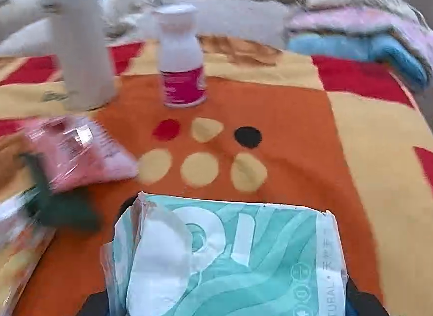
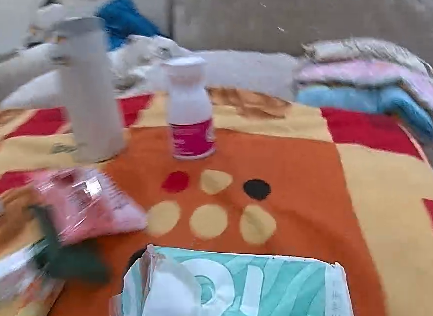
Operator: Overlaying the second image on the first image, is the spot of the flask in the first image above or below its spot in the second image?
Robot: above
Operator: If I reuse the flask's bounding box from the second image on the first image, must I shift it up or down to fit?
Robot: up
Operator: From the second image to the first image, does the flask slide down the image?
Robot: no
